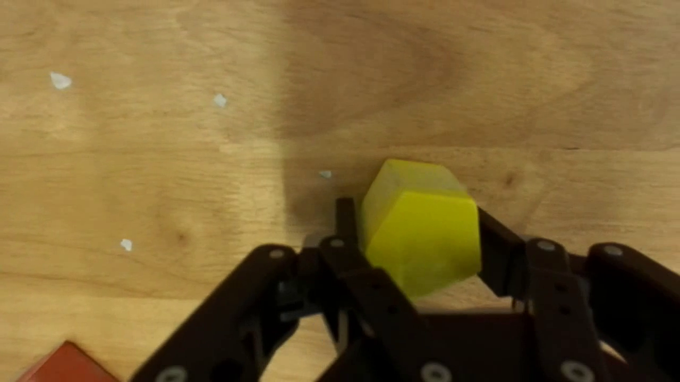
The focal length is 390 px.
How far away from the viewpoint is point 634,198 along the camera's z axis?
6.47 inches

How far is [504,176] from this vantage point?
164 millimetres

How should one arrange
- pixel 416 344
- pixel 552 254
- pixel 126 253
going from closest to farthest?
pixel 416 344 → pixel 552 254 → pixel 126 253

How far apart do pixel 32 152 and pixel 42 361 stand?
0.334 ft

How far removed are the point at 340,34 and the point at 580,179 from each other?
0.12 meters

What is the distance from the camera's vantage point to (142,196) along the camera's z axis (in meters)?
0.17

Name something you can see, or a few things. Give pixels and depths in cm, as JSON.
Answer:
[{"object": "red block", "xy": [67, 366], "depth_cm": 19.5}, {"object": "yellow building block", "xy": [425, 233], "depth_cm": 13.0}]

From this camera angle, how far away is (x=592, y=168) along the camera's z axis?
0.16m

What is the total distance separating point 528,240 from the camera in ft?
0.42

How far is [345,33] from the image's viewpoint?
5.88 inches

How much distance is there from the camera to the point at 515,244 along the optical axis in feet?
0.42

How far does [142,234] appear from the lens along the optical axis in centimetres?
18.2

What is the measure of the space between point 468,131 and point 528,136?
0.02 m

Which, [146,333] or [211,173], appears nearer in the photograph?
[211,173]

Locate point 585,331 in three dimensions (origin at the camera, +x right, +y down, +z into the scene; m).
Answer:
(0.051, 0.029, 0.082)

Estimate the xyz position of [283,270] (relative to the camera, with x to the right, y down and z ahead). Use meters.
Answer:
(-0.016, 0.022, 0.109)

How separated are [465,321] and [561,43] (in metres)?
0.11

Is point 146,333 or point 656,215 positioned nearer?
point 656,215
